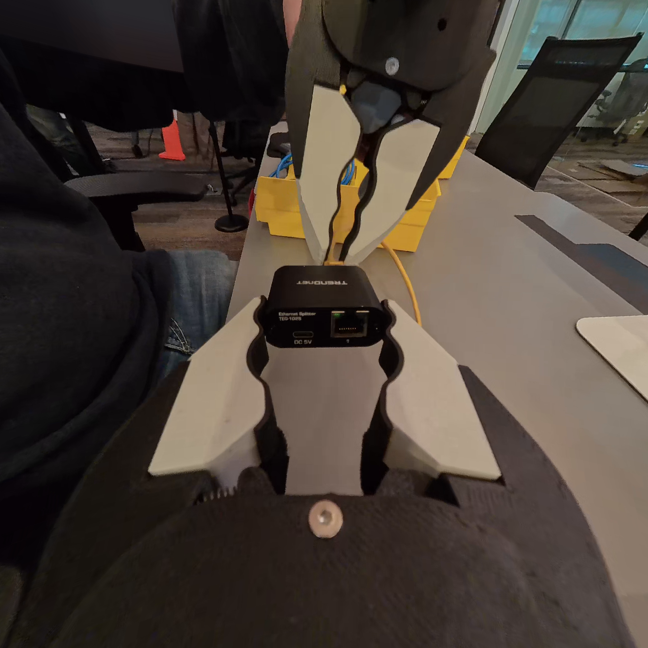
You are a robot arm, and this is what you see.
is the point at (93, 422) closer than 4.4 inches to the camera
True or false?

false

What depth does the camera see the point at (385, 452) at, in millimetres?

74 millimetres

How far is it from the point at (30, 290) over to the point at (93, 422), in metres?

0.108 metres

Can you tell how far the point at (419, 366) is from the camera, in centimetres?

8.9 centimetres

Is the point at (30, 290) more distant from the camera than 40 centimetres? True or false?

false

